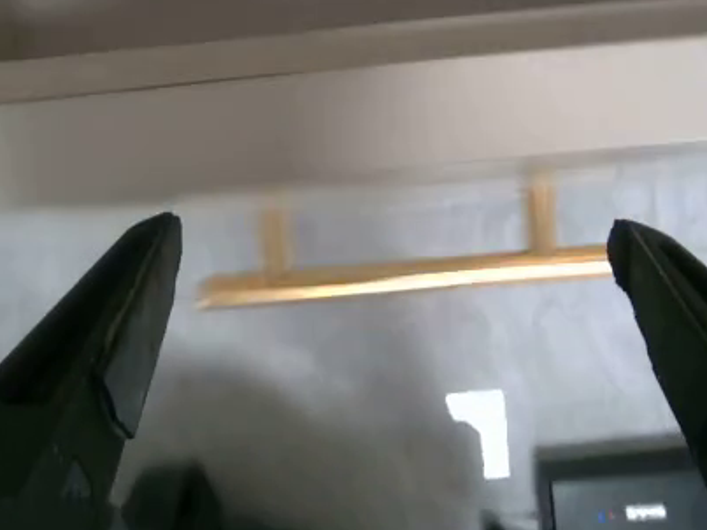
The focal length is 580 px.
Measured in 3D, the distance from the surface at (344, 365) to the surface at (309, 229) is 16 centimeters.
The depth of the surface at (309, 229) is 61 centimeters.
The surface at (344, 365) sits 64 centimeters from the camera.
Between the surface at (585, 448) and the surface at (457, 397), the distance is 16 centimeters.
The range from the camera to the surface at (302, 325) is 63 centimeters.
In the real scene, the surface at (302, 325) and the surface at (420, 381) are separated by 14 centimeters, point to point.
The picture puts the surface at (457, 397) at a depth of 64 centimeters.
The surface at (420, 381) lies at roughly 64 centimeters from the camera.
